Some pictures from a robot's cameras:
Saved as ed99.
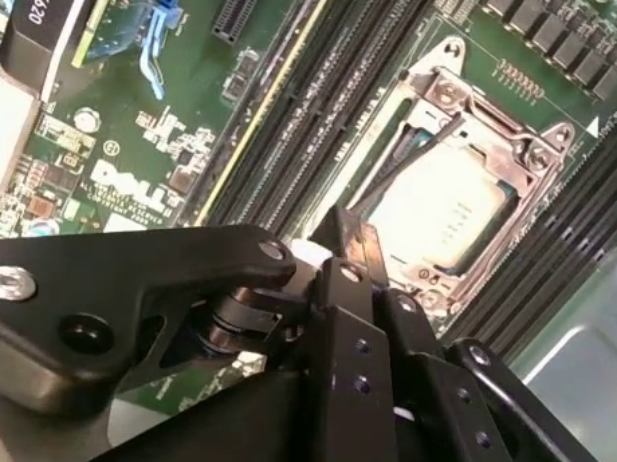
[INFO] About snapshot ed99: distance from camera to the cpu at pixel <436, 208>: 19.8 centimetres
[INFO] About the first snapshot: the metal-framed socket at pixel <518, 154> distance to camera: 19.6 centimetres
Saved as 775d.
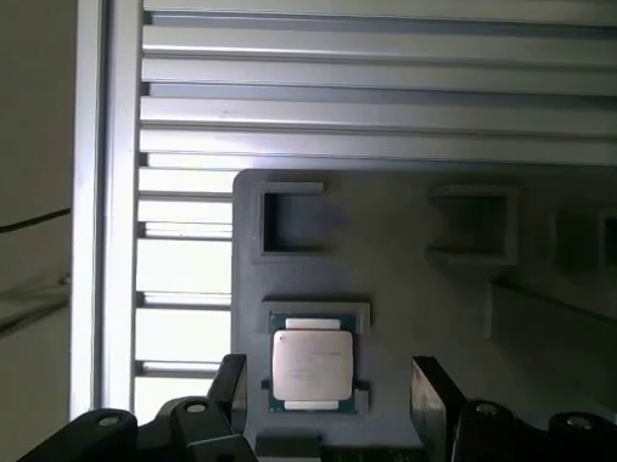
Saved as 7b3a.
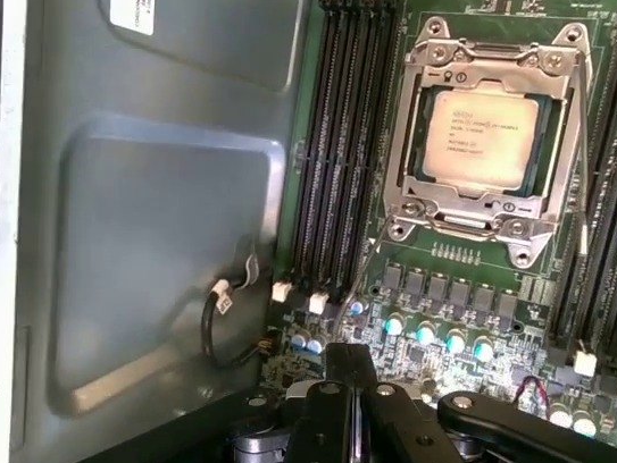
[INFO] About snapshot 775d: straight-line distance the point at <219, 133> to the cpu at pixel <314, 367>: 13.8 centimetres
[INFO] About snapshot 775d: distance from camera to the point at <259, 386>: 26.5 centimetres
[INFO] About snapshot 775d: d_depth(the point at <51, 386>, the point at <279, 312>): 86.5 centimetres
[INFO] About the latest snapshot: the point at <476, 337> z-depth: 20.6 centimetres
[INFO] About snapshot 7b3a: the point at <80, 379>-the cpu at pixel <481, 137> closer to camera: the point at <80, 379>
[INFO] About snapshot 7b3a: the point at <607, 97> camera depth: 17.5 centimetres
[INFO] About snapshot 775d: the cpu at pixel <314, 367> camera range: 25.4 centimetres
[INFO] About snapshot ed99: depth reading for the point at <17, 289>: 6.9 centimetres
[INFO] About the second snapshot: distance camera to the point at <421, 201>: 26.7 centimetres
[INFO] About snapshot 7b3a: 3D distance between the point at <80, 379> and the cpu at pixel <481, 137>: 17.4 centimetres
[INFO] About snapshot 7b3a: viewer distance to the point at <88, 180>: 12.8 centimetres
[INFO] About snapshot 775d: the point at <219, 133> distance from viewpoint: 26.8 centimetres
